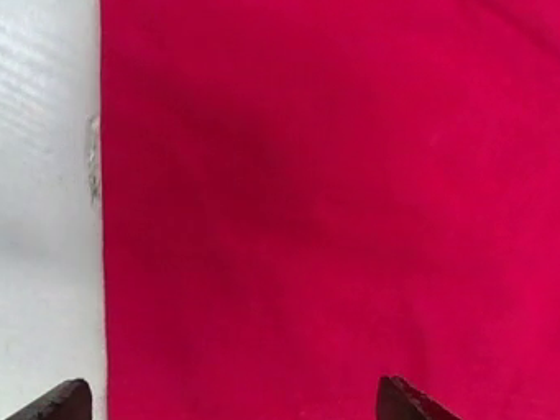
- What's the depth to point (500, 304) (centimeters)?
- Estimated at 20.8 cm.
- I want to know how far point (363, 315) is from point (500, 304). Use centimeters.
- It's about 4.6 cm.
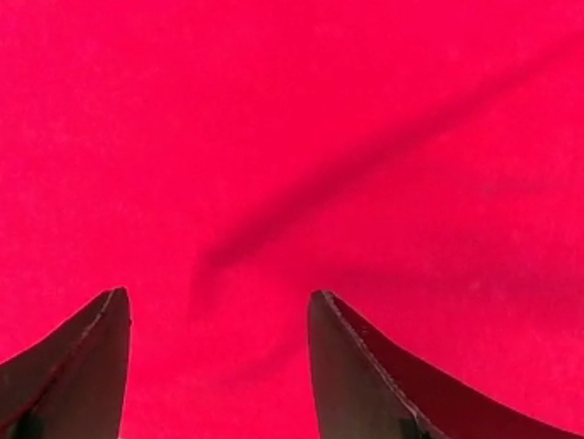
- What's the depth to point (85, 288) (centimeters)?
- Estimated at 22.6 cm.
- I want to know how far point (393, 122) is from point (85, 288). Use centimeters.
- It's about 11.7 cm.
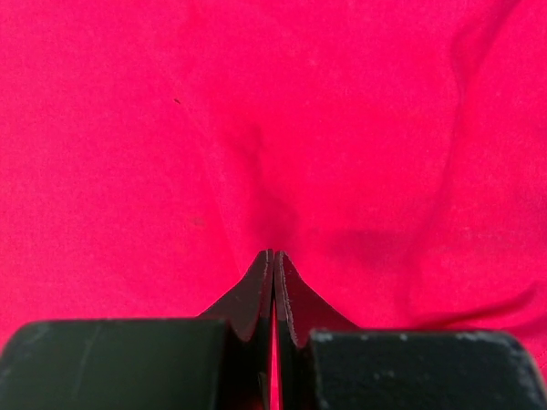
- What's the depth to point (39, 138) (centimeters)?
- Estimated at 21.9 cm.
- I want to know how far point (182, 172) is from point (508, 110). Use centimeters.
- It's about 17.2 cm.
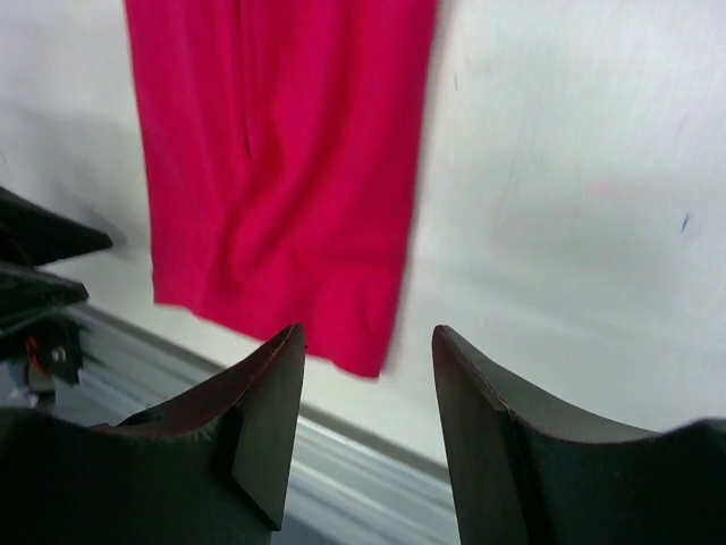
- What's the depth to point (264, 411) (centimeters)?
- Estimated at 9.4 cm.
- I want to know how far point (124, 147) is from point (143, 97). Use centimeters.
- It's about 4.9 cm.
